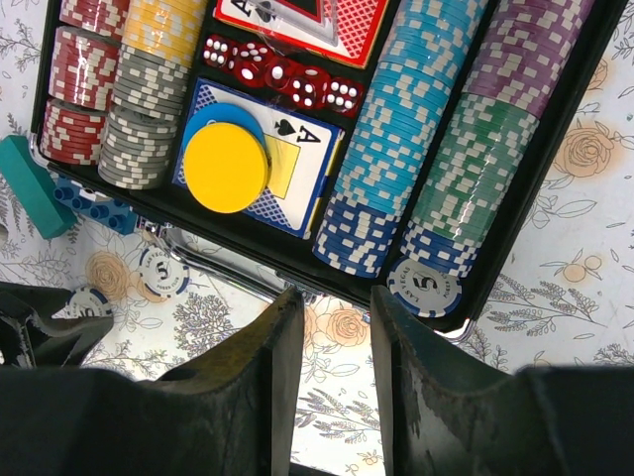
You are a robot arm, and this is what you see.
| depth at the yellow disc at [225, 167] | 0.24 m |
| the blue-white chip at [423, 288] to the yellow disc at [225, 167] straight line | 0.13 m |
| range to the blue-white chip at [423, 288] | 0.23 m |
